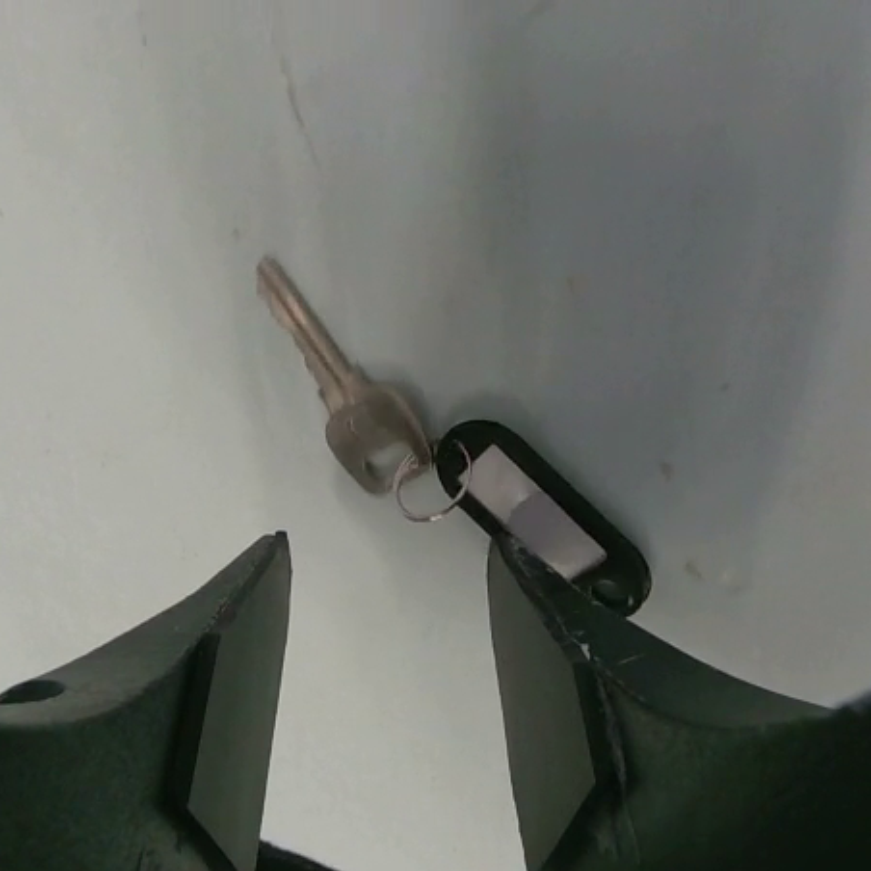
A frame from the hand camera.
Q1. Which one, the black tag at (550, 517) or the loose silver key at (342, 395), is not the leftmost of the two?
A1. the black tag

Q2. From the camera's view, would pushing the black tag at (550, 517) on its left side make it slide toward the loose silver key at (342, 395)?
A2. no

